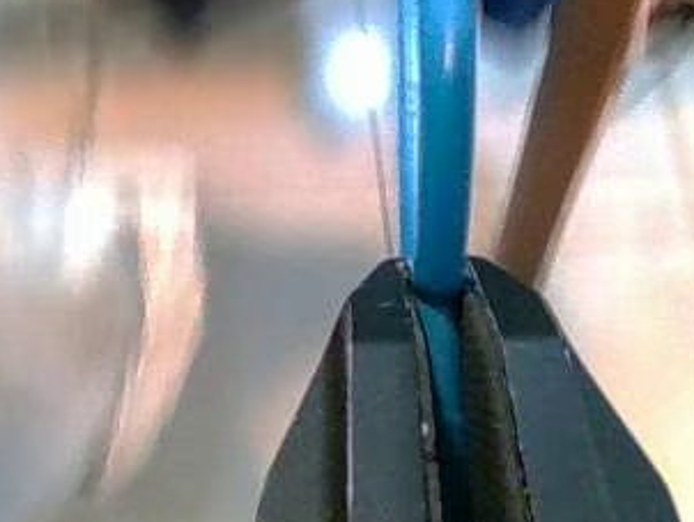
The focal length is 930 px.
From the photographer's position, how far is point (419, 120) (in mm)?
92

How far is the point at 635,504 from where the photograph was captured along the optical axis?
75 mm

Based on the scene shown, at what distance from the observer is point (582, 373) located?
8.3 cm

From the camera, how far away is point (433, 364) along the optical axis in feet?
0.298

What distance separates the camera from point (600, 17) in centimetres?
56.4

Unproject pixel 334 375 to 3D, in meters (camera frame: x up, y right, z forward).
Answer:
(-0.010, -0.001, 0.085)

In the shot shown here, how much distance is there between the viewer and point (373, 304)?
0.304ft

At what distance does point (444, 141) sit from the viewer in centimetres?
9.1

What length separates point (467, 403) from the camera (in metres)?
0.087

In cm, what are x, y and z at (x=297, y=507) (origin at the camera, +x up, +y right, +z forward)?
(-1.9, -0.4, 7.4)

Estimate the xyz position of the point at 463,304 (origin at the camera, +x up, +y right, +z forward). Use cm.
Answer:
(-0.4, 1.2, 9.4)

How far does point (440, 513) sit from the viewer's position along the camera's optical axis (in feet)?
0.234
